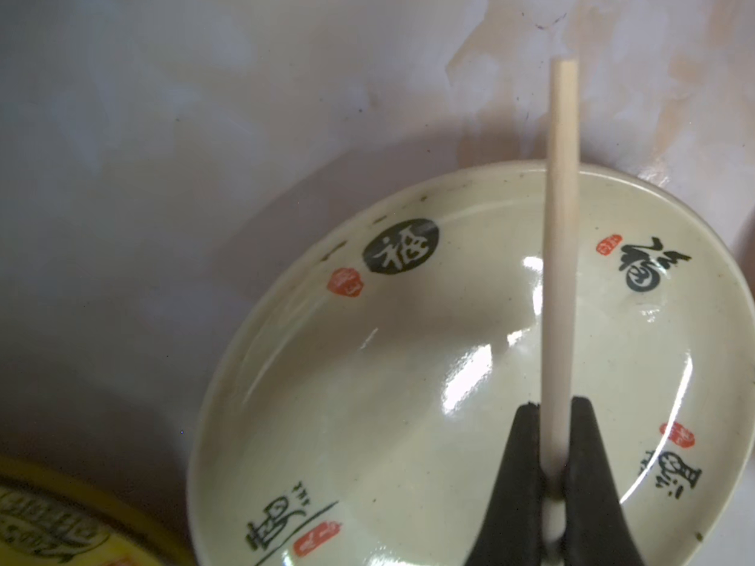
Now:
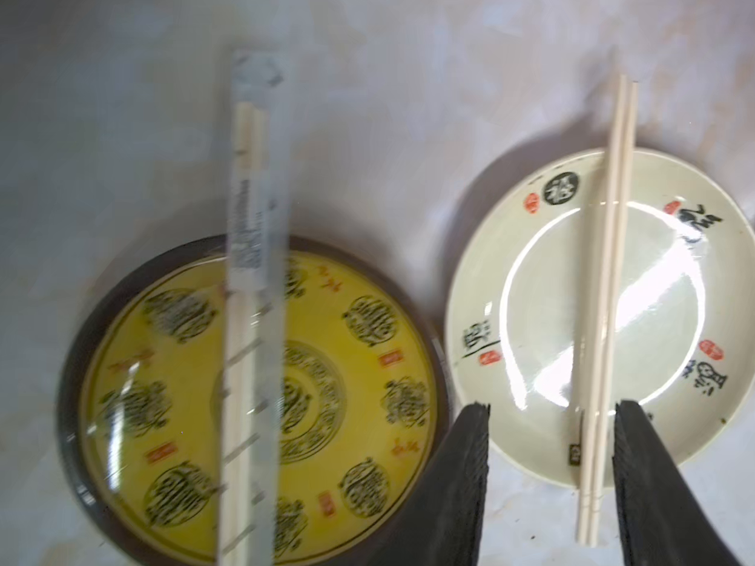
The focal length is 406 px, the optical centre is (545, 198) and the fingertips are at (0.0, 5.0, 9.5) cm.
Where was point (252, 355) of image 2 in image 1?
out of view
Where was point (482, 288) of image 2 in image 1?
[271, 440]
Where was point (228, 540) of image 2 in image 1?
out of view
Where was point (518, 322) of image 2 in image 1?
[361, 468]
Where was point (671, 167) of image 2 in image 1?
[607, 187]
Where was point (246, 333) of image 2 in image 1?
out of view
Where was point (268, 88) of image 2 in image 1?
out of view
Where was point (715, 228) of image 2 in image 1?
[679, 269]
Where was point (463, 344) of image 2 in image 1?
[250, 543]
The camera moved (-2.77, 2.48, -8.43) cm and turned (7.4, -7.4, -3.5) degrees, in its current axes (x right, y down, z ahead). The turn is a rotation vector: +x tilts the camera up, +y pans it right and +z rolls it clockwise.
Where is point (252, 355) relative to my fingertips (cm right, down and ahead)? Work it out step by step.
Same point in image 1: out of view, so can't triangulate
Estimated depth ≈ 15.8 cm
Right of the camera ≈ -11.4 cm
Down from the camera ≈ 5.7 cm
Offset = (right, down, depth) - fingertips = (-11.4, 5.7, 15.8) - (0.0, 5.0, 9.5) = (-11.4, 0.7, 6.3) cm
Between the fingers? no
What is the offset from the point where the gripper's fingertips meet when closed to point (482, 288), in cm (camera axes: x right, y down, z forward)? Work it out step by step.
Same point in image 1: (271, 440)
Lens distortion: small
With the camera's turn undone = (271, 440) rotated by (-7.4, 7.4, 3.5) degrees = (307, 477)
Shift in y = 477 - 288 = 189 px
Pixels from centre = 477 - 198 = 279 px
Depth = (focal length × move down - pixels from centre × move ahead) / shift = (406 × 2.48 - 279 × (-8.43)) / 189 = (1006.88 - (-2351.97)) / 189 = 3358.85 / 189 = 17.8 cm
Right of the camera ≈ -2.7 cm
Down from the camera ≈ 3.7 cm
Offset = (right, down, depth) - fingertips = (-2.7, 3.7, 17.8) - (0.0, 5.0, 9.5) = (-2.7, -1.3, 8.3) cm
Between the fingers? no
